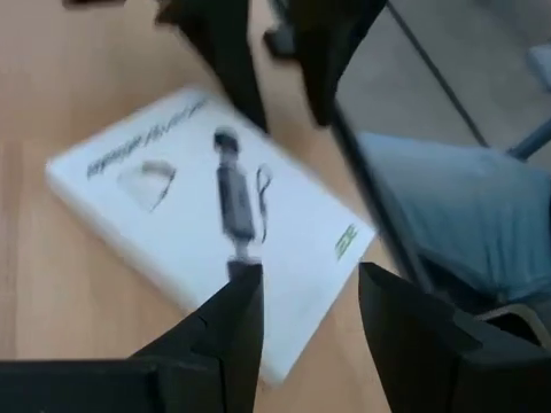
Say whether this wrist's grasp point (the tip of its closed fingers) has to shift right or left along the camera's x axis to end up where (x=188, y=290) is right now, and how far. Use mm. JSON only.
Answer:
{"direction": "left", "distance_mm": 36}

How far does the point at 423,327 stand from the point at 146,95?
0.175m

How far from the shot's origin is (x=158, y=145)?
136 mm

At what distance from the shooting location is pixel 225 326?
6.8 centimetres

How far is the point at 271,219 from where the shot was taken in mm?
143

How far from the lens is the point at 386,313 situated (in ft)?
0.276

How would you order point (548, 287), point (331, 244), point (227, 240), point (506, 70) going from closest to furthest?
point (227, 240), point (331, 244), point (548, 287), point (506, 70)

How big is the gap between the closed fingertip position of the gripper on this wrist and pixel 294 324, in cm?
3.0

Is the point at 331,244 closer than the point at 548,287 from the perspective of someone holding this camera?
Yes

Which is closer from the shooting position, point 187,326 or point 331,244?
point 187,326

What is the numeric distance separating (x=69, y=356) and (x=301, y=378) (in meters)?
0.082

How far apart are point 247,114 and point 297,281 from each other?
0.089 meters

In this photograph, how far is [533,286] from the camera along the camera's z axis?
55.8 cm

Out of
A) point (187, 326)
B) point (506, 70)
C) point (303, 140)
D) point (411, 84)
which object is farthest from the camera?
point (506, 70)

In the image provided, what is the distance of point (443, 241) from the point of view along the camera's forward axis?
0.582m

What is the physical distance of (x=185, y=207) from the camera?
12.7 cm

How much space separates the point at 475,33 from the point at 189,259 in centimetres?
327.4

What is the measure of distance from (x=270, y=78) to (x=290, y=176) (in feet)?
0.341

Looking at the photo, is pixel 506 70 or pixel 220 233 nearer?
pixel 220 233

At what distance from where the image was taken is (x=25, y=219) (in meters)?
0.139

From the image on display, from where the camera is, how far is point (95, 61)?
193 millimetres

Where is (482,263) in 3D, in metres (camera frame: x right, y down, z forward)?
(0.322, 0.089, 0.575)

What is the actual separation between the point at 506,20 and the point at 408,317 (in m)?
3.949

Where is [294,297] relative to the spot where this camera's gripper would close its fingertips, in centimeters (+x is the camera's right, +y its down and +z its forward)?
(-0.3, 1.3, 2.4)

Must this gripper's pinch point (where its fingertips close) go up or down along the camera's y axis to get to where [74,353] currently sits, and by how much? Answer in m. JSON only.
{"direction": "down", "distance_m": 0.029}

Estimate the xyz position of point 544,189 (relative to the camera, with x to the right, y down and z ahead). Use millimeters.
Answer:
(437, -27, 600)

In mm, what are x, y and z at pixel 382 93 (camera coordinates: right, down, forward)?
(541, -571, 1882)
